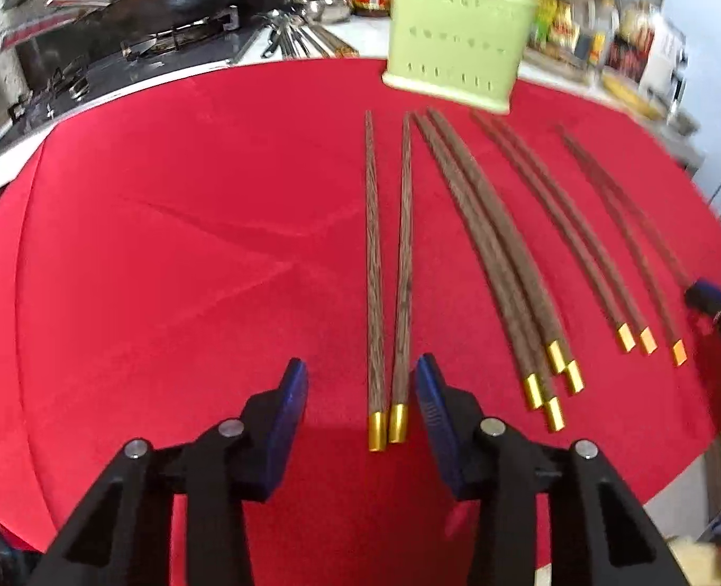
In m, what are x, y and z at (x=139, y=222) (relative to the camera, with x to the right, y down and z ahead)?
(-0.147, -0.046, 0.177)

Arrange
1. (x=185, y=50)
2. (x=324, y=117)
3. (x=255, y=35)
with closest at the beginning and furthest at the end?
(x=324, y=117) → (x=185, y=50) → (x=255, y=35)

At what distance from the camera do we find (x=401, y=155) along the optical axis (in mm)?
220

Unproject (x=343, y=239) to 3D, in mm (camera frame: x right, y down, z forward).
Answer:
(-9, -29, 175)

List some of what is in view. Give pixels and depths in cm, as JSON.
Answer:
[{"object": "red cloth", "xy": [175, 249], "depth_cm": 16.6}]

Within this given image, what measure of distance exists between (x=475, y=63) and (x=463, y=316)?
0.263 m

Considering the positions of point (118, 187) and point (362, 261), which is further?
point (118, 187)

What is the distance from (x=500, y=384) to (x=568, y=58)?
0.742 metres

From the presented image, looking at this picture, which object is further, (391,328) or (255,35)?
(255,35)

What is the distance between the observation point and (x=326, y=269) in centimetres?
16.4

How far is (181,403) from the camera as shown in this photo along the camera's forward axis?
123 mm

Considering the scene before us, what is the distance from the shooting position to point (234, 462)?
0.218ft

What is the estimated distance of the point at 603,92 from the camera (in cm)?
45.2

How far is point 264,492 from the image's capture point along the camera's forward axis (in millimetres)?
62

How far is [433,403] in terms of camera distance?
0.308 feet

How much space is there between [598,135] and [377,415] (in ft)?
1.372

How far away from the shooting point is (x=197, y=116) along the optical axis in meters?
0.250

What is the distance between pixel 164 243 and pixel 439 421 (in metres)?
0.175
